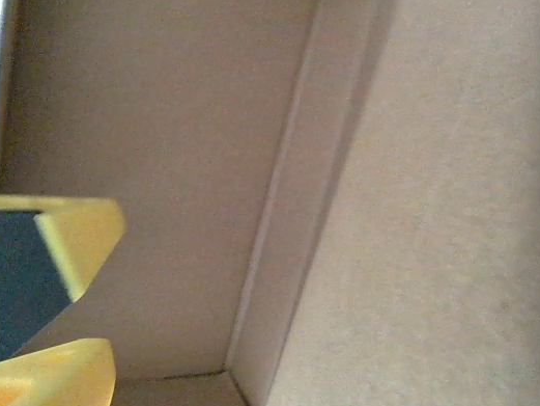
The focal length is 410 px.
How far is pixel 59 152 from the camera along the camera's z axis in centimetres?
20.2

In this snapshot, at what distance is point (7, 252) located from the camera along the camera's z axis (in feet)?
0.422

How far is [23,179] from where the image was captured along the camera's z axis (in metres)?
0.196

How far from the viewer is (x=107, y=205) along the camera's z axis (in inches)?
6.24

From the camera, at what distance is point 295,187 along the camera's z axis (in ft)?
0.839

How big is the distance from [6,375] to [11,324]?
0.077 m

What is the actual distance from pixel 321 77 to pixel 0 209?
18.4 cm

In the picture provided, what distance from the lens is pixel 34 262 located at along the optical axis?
0.438ft

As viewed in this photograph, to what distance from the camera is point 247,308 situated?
10.83 inches

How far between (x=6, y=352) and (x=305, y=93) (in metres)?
0.201

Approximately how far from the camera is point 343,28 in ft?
0.782

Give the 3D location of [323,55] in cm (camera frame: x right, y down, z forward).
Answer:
(3.2, -8.7, 24.5)

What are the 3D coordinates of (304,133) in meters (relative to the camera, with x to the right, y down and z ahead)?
(0.021, -0.043, 0.253)

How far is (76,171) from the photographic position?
0.683 ft

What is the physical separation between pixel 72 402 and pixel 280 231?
0.195m

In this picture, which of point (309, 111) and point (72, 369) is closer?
point (72, 369)

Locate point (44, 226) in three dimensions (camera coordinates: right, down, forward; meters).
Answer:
(-0.076, 0.008, 0.132)

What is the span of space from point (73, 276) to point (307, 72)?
179mm

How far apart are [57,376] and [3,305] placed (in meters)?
0.080
